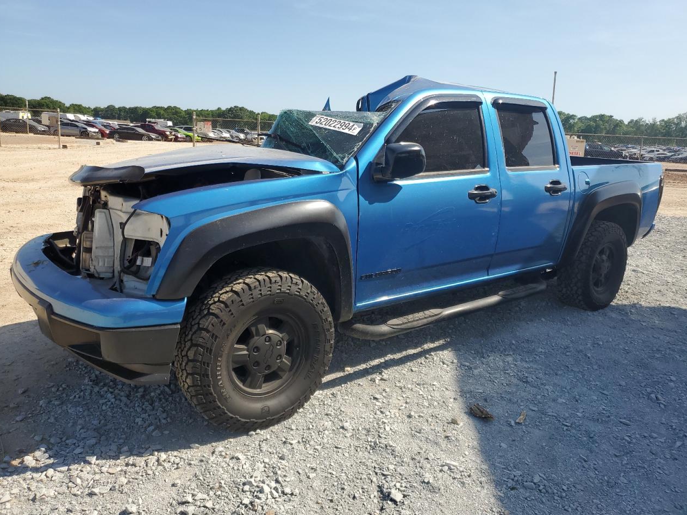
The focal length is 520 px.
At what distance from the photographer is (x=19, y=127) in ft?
102

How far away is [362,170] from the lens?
124 inches

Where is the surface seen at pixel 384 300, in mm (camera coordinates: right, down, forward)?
(269, 283, 3419)

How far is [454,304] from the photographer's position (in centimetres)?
448

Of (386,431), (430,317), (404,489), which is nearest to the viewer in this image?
(404,489)

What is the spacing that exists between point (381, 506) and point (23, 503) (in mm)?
1600

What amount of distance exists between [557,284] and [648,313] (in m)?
0.96

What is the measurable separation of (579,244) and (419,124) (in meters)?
2.11

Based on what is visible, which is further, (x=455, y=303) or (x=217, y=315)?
(x=455, y=303)

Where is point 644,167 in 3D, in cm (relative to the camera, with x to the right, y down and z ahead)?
(298, -89, 517)

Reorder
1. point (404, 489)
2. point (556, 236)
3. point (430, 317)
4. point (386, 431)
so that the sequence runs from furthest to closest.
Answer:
point (556, 236) → point (430, 317) → point (386, 431) → point (404, 489)

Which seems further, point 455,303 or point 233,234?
point 455,303

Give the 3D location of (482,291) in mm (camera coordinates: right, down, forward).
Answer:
(1337, 327, 5022)

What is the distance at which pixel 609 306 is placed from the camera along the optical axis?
520cm

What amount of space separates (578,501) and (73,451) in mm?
2523

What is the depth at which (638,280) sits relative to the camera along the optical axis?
608cm

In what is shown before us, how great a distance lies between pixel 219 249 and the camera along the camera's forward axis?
2612 mm

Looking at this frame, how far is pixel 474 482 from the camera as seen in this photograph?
258 cm

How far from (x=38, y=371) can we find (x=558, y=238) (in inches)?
161

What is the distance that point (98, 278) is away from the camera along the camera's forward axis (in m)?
2.84

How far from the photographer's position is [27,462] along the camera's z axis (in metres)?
2.57

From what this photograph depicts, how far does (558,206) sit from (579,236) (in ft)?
1.59
